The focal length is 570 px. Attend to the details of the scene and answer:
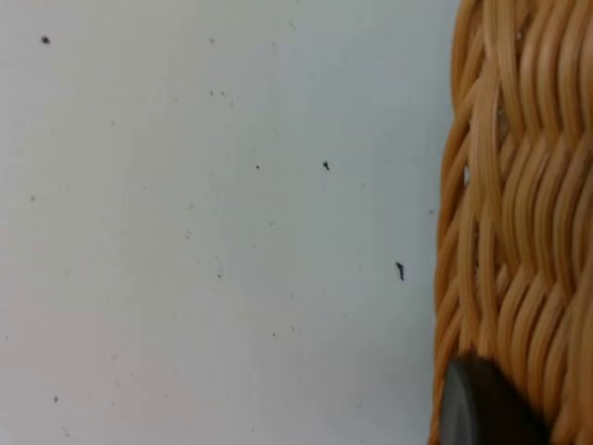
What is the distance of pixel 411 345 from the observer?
0.905 feet

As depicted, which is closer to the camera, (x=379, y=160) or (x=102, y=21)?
(x=102, y=21)

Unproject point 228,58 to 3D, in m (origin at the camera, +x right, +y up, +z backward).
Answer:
(-0.027, 0.066, -0.215)

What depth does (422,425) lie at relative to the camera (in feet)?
0.940

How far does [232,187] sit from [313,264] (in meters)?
0.050

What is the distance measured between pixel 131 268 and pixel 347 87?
0.115m

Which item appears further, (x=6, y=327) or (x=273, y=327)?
(x=273, y=327)

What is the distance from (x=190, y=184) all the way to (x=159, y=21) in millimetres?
58

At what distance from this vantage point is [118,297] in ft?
0.674

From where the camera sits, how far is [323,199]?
0.242 metres

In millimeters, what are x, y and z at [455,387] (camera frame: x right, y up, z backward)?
(29, -29, -107)

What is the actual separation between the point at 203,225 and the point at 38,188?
0.058m

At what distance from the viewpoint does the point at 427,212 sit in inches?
10.66

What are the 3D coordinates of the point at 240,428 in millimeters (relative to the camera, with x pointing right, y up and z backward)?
(-25, -81, -237)

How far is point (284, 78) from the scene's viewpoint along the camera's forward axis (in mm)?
227

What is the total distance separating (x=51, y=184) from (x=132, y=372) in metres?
0.074

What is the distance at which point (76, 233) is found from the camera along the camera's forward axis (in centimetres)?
19.6

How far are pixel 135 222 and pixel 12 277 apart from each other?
0.043 metres

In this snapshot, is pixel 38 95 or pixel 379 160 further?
pixel 379 160

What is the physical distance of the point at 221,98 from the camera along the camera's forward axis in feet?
0.708

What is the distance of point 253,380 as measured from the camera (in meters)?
0.237
